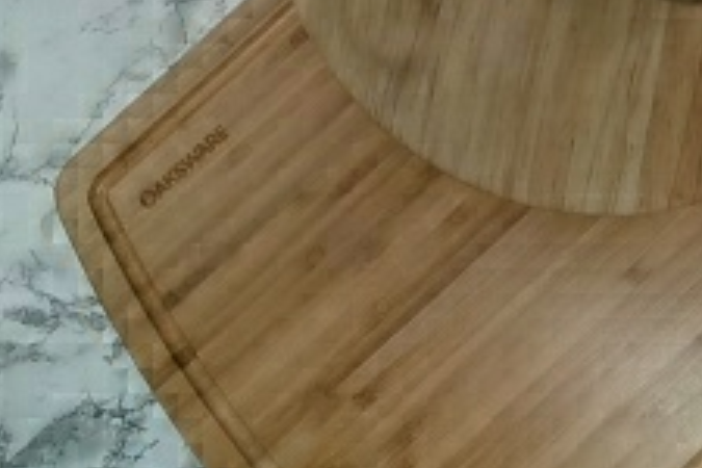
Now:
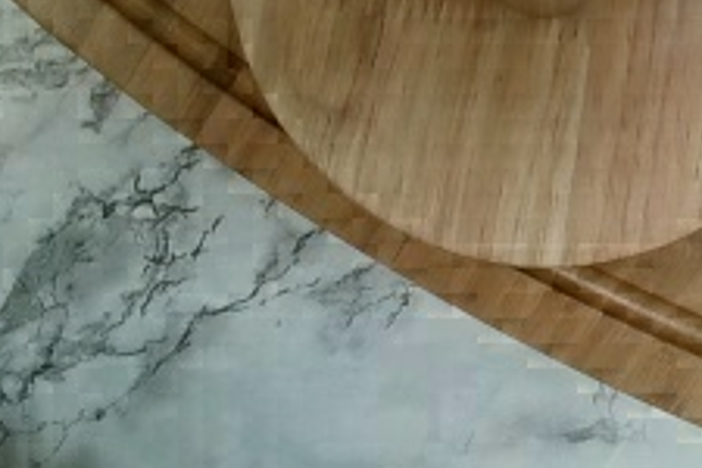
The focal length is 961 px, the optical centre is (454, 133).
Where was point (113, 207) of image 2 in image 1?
[102, 413]
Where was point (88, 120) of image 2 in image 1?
[108, 355]
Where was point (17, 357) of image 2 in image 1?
out of view
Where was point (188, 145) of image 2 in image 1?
[151, 392]
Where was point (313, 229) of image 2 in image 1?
[202, 467]
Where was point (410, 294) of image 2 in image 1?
out of view
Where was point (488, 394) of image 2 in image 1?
out of view
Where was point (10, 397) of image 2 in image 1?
out of view
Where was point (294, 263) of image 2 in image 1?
out of view
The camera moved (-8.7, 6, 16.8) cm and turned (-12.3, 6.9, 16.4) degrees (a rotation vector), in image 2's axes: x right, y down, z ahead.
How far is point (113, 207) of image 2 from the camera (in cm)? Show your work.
In image 1: (102, 413)
Lens distortion: small
Without the rotation = (102, 413) rotated by (12.3, -6.9, -16.4) degrees = (53, 312)
Parallax in y = 312 - 207 = 105 px
Pixels from centre = 312 - 133 = 179 px
Depth = (focal length · move down - pixels from centre · move ahead) / parallax = (961 · 6 - 179 · 16.8) / 105 = (5766 - 3007.2) / 105 = 2758.8 / 105 = 26.3 cm
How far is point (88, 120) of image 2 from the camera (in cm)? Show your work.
In image 1: (108, 355)
Lens distortion: small
Without the rotation = (108, 355) rotated by (12.3, -6.9, -16.4) degrees = (38, 258)
Parallax in y = 258 - 120 = 138 px
Pixels from centre = 258 - 133 = 125 px
Depth = (focal length · move down - pixels from centre · move ahead) / parallax = (961 · 6 - 125 · 16.8) / 138 = (5766 - 2100) / 138 = 3666 / 138 = 26.6 cm
